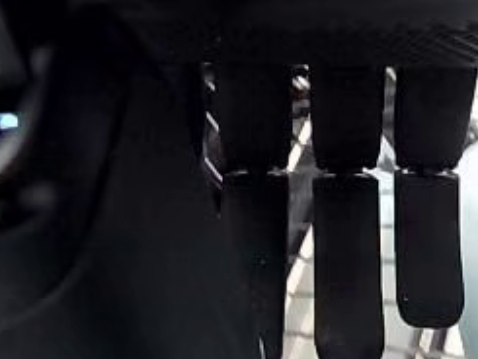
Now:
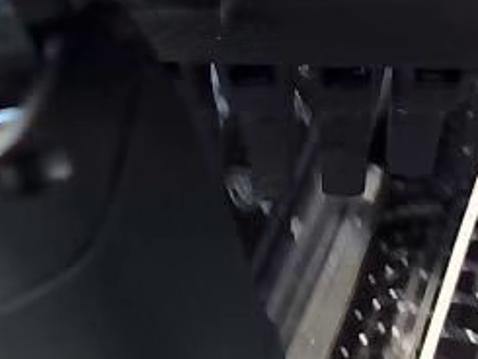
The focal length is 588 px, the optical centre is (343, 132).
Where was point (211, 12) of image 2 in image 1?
on the gripper
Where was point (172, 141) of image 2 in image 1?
on the gripper
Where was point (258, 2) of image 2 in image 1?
on the gripper
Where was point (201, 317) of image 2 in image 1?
on the gripper
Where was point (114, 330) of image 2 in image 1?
on the gripper
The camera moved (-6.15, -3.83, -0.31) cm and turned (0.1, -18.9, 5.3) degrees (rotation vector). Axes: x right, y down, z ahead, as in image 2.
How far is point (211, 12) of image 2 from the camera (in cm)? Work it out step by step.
In image 1: it moves with the camera, so can't triangulate
Estimated depth ≈ 6.7 cm
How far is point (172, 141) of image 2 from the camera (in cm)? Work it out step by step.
In image 1: it moves with the camera, so can't triangulate
Estimated depth ≈ 6.2 cm
